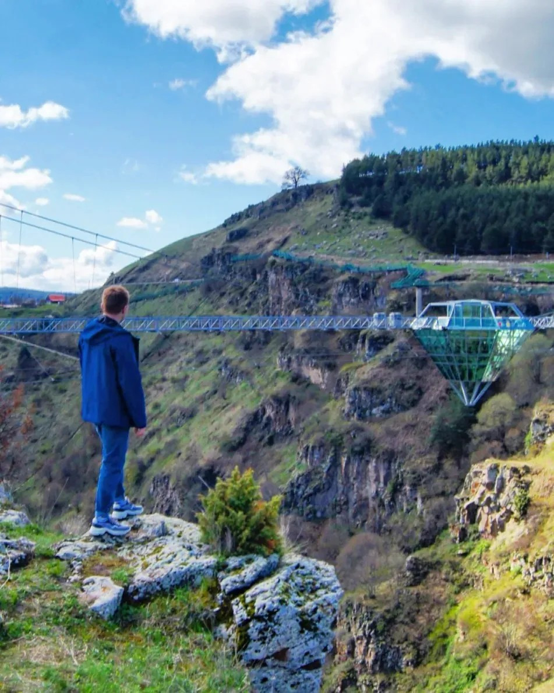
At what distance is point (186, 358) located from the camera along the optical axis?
197 ft

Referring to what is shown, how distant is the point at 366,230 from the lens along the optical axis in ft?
204

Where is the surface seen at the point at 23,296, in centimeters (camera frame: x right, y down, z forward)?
(-2470, -483, 6588)

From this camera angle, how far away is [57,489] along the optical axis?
39.3 m

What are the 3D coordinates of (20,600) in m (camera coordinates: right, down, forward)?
(-1.40, 1.38, 3.68)

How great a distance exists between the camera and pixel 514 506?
2045cm

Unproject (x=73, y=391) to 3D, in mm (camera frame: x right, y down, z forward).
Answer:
(-17028, 3795, 56438)

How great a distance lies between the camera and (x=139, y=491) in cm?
4472

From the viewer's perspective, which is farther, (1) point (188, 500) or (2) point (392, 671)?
(1) point (188, 500)

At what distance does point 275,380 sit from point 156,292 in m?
31.6

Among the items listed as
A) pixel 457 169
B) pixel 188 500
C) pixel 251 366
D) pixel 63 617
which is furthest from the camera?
pixel 457 169

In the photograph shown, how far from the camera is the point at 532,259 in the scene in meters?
44.8

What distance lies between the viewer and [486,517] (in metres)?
22.1

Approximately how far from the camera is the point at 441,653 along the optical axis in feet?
65.8

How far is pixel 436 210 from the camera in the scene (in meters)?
52.6

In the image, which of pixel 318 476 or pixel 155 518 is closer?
pixel 155 518

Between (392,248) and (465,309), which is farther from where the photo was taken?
(392,248)

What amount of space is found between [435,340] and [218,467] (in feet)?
52.7

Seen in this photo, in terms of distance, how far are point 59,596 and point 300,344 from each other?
4201 centimetres

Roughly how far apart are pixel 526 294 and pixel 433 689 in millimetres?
23001

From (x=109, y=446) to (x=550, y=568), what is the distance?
15855mm

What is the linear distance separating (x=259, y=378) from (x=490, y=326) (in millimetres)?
22205

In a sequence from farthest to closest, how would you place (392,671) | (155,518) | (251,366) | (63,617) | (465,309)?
(251,366), (465,309), (392,671), (155,518), (63,617)
